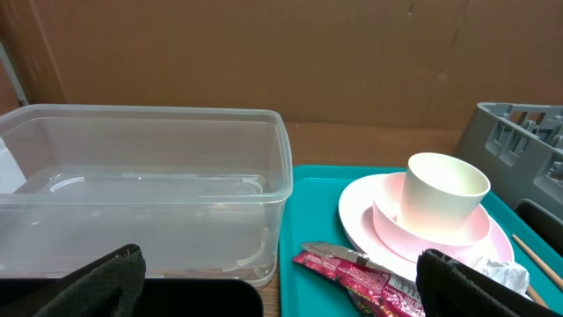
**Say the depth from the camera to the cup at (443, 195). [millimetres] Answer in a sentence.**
From the viewpoint of this photo, the cup at (443, 195) is 260 mm away.

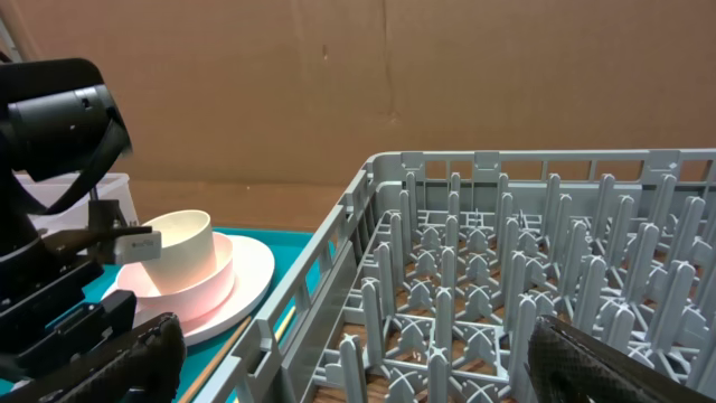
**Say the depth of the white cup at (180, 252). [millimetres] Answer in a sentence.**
From the viewpoint of this photo, the white cup at (180, 252) is 340 mm away.

